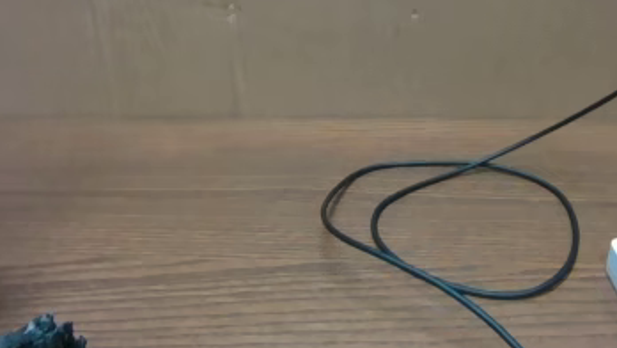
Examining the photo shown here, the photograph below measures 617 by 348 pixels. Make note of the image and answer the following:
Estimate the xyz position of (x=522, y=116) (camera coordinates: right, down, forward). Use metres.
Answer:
(0.235, -0.063, 0.608)

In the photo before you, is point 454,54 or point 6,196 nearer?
point 6,196

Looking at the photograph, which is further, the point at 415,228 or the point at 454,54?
the point at 454,54

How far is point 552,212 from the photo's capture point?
44.7 centimetres

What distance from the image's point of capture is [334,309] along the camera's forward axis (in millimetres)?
372

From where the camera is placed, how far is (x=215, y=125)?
64.0 cm

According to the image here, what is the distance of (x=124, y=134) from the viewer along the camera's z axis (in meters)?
0.635

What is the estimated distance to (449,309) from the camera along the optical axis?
363 millimetres

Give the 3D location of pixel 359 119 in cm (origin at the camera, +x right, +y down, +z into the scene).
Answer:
(5.7, -6.0, 63.0)

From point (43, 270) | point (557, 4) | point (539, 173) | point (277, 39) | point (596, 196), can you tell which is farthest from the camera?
point (277, 39)

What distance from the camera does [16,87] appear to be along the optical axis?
685 millimetres

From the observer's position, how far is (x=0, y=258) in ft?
1.472

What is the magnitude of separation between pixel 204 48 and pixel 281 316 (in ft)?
1.167

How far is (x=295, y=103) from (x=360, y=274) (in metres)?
0.287

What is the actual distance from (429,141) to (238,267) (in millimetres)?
253

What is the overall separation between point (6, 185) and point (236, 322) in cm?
30.2

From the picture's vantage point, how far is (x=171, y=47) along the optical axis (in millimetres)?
634

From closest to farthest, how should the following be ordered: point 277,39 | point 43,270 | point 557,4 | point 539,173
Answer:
point 43,270 → point 539,173 → point 557,4 → point 277,39

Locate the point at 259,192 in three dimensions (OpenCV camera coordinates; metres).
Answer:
(-0.040, 0.015, 0.508)

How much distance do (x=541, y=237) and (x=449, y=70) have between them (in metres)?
0.239

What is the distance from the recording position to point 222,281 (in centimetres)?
40.5

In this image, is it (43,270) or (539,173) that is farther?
(539,173)

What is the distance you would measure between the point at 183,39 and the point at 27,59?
0.184 meters
